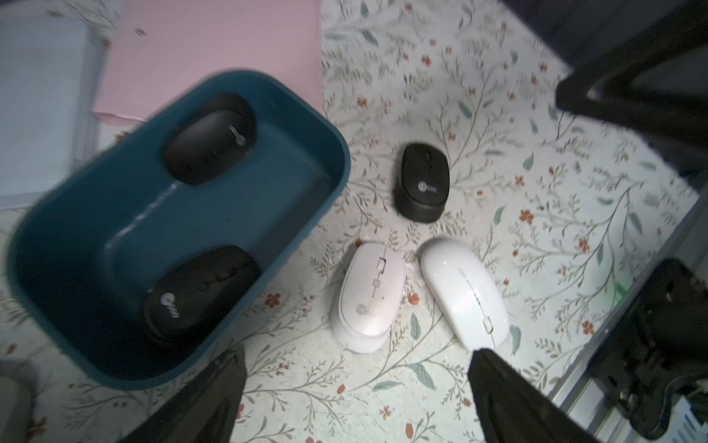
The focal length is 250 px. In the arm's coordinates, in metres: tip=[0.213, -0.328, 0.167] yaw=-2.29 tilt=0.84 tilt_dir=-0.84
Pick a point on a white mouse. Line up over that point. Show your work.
White mouse: at (458, 279)
Going straight down, the gripper lands at: (332, 337)
Gap right in the picture ≈ 0.120 m
Gap up in the picture ≈ 0.049 m
Picture right, in the arm's axes = (cos(yaw), sin(yaw)) = (cos(-2.29), sin(-2.29)) = (-0.659, -0.752)
Picture up, in the arm's axes = (-sin(yaw), cos(yaw)) = (0.752, -0.659)
Move = gap right · picture right + gap up · picture up = 0.120 · (-0.659, -0.752) + 0.049 · (0.752, -0.659) = (-0.042, -0.123) m
New position = tip + move = (0.213, -0.328) + (-0.042, -0.123) = (0.171, -0.451) m
Distance to move = √((-0.042)² + (-0.123)²) = 0.130 m
Already lined up (within 0.02 m)? 0.130 ≥ 0.02, so no
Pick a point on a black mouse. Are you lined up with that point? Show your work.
Black mouse: at (212, 140)
Going straight down, the gripper lands at: (332, 337)
Gap right in the picture ≈ -0.122 m
Gap up in the picture ≈ 0.166 m
Picture right, in the arm's axes = (cos(yaw), sin(yaw)) = (cos(-2.29), sin(-2.29)) = (-0.659, -0.752)
Picture up, in the arm's axes = (-sin(yaw), cos(yaw)) = (0.752, -0.659)
Move = gap right · picture right + gap up · picture up = -0.122 · (-0.659, -0.752) + 0.166 · (0.752, -0.659) = (0.205, -0.018) m
New position = tip + move = (0.213, -0.328) + (0.205, -0.018) = (0.418, -0.346) m
Distance to move = √(0.205² + (-0.018)²) = 0.206 m
Lined up (within 0.02 m)? 0.206 ≥ 0.02, so no
